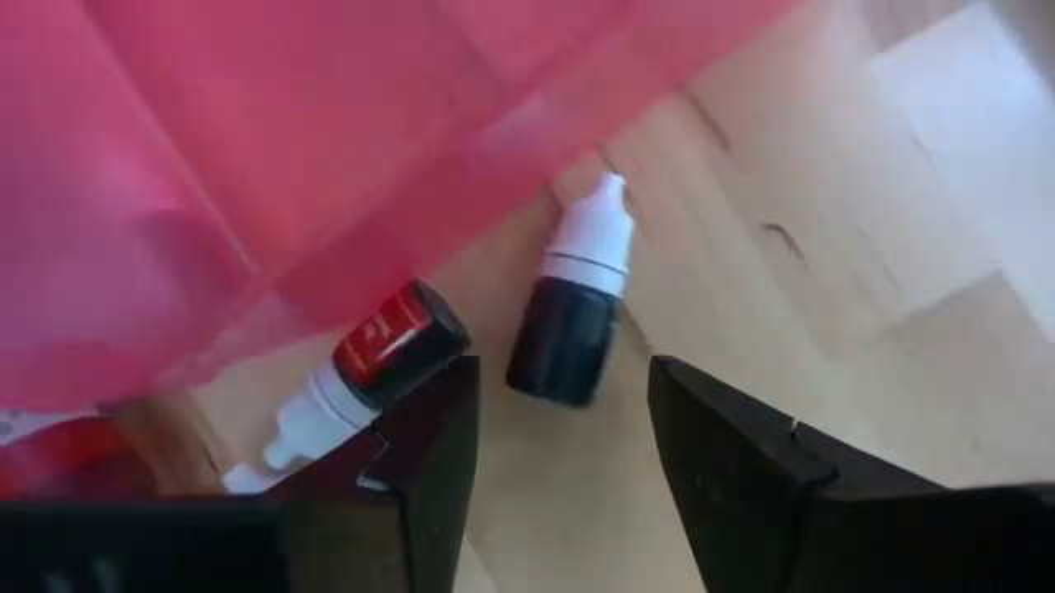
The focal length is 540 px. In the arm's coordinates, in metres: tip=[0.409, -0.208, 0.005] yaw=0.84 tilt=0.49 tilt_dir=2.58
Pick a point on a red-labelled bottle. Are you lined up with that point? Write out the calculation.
Red-labelled bottle: pixel (388, 356)
Where the gripper would land: (576, 388)
Gap right in the image: about -0.037 m
Gap up in the image: about 0.007 m
Image right, in the arm's axes = (cos(yaw), sin(yaw)) = (cos(0.84), sin(0.84)) = (0.667, 0.745)
Image up, in the arm's axes = (-sin(yaw), cos(yaw)) = (-0.745, 0.667)
Move = gap right * image right + gap up * image up = -0.037 * (0.667, 0.745) + 0.007 * (-0.745, 0.667) = (-0.030, -0.023) m
Goal = tip + move = (0.409, -0.208) + (-0.030, -0.023) = (0.379, -0.231) m
Distance to move = sqrt((-0.030)^2 + (-0.023)^2) = 0.038 m
Lined up (within 0.02 m)? 0.038 >= 0.02, so no
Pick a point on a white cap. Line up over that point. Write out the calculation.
White cap: pixel (592, 241)
Where the gripper would land: (576, 388)
Gap right in the image: about 0.003 m
Gap up in the image: about 0.031 m
Image right, in the arm's axes = (cos(yaw), sin(yaw)) = (cos(0.84), sin(0.84)) = (0.667, 0.745)
Image up, in the arm's axes = (-sin(yaw), cos(yaw)) = (-0.745, 0.667)
Move = gap right * image right + gap up * image up = 0.003 * (0.667, 0.745) + 0.031 * (-0.745, 0.667) = (-0.021, 0.023) m
Goal = tip + move = (0.409, -0.208) + (-0.021, 0.023) = (0.388, -0.185) m
Distance to move = sqrt((-0.021)^2 + 0.023^2) = 0.031 m
Lined up before moving (within 0.02 m)? 0.031 >= 0.02, so no
